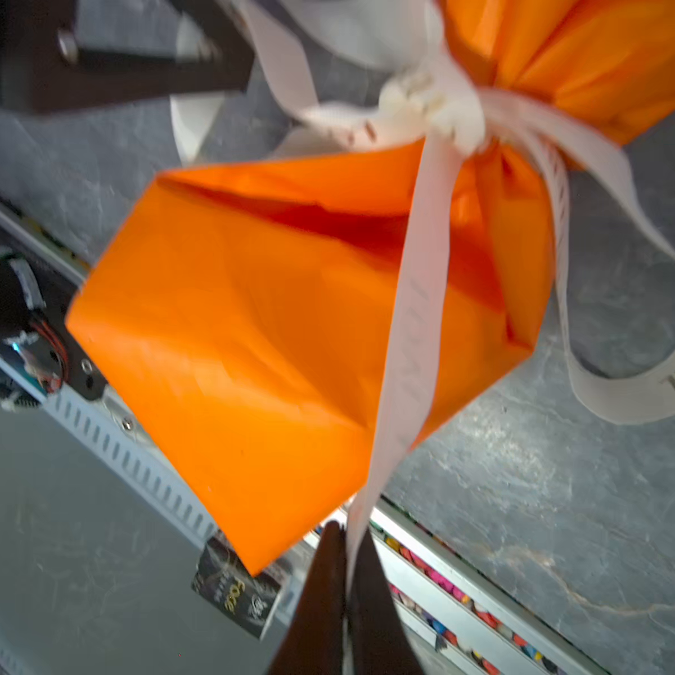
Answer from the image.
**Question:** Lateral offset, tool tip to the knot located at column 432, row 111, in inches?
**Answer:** I'd say 1.1 in to the right.

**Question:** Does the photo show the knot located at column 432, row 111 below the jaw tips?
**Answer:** No.

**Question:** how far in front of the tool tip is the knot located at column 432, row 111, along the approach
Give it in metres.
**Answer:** Approximately 0.064 m.

